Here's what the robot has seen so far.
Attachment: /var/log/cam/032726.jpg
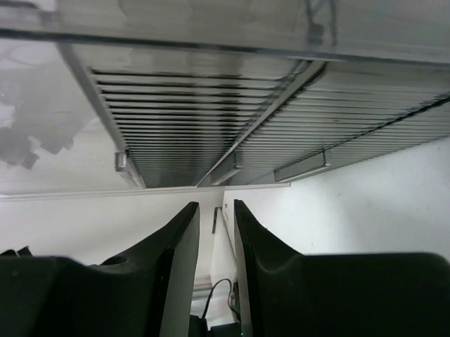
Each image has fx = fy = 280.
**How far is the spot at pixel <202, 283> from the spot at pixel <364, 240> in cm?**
70.0

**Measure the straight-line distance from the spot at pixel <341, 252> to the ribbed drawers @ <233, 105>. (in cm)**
19.1

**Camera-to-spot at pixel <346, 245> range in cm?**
21.8

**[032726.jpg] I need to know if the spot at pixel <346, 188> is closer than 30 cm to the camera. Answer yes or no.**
yes

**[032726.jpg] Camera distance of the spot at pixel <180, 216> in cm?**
11.6

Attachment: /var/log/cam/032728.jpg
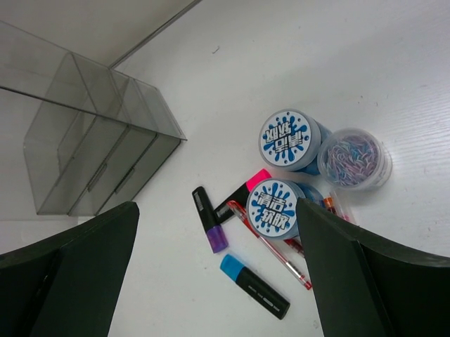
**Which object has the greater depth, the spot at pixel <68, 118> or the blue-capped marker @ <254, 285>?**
spot at pixel <68, 118>

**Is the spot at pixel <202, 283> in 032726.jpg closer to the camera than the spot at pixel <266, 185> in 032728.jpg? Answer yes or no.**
no

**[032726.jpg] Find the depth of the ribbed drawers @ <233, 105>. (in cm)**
7.9

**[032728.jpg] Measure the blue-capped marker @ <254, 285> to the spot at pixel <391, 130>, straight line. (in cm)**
24.1

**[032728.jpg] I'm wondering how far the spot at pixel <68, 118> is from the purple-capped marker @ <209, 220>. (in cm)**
36.5

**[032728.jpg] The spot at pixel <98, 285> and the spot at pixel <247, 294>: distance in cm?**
30.3

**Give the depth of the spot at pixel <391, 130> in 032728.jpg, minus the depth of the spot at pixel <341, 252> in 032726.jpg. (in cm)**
6.3

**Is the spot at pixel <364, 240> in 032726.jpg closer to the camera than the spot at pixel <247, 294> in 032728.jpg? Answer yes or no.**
yes

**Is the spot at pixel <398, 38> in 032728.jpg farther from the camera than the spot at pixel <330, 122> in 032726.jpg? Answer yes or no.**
yes

